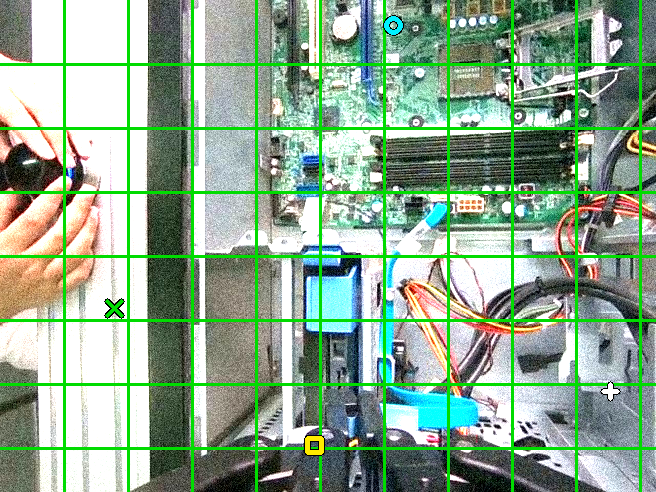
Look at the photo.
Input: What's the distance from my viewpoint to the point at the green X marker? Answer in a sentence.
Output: In this image, the depth of the point at the green X marker is roughly 15.8 inches.
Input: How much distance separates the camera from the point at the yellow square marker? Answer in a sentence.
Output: The distance between the lens and the point at the yellow square marker is 4.2 inches.
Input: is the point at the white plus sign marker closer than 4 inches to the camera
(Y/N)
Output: N
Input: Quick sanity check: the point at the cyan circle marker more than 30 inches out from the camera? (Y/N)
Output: N
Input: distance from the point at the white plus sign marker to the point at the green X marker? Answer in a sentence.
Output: The Euclidean distance from the point at the white plus sign marker to the point at the green X marker measures 16.5 inches.
